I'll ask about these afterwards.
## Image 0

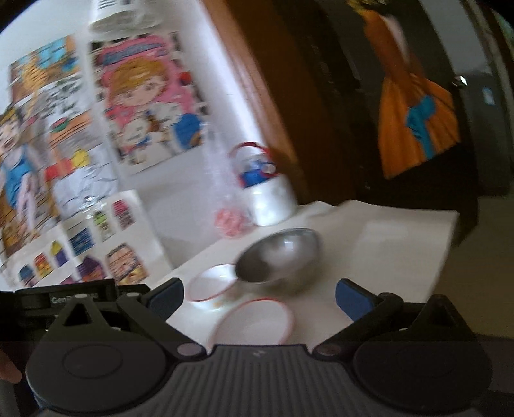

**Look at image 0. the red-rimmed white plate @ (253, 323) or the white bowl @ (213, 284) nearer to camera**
That's the red-rimmed white plate.

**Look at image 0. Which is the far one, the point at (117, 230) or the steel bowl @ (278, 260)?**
That's the point at (117, 230).

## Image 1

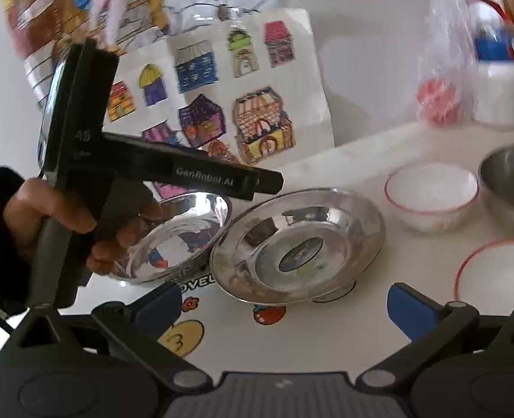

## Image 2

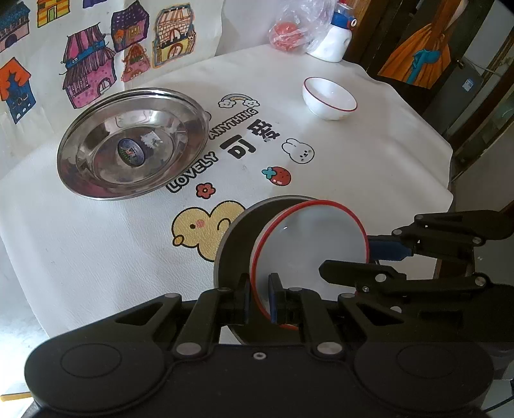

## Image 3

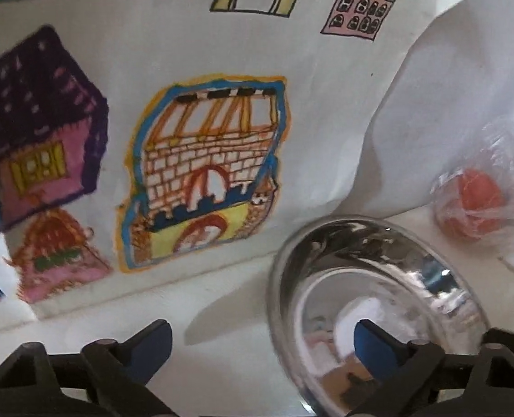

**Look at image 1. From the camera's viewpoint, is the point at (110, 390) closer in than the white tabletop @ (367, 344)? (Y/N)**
Y

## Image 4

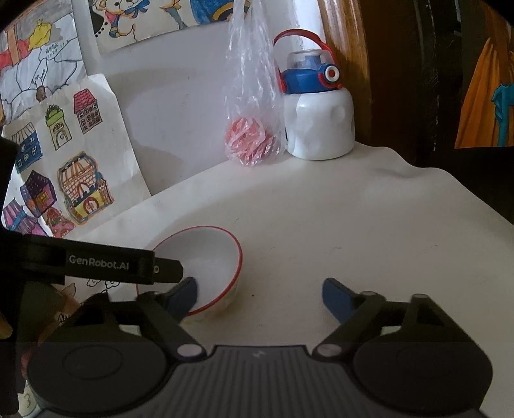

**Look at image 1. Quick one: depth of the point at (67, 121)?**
157 mm or so.

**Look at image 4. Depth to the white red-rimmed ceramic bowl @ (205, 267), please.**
The camera is 187 mm from the white red-rimmed ceramic bowl @ (205, 267).

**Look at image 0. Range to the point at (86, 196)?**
Estimated at 421 mm.

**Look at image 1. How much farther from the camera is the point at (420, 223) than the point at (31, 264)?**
My estimate is 39 mm.

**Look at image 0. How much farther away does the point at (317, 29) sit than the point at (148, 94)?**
82 mm.

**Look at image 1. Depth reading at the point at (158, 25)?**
The point at (158, 25) sits about 371 mm away.

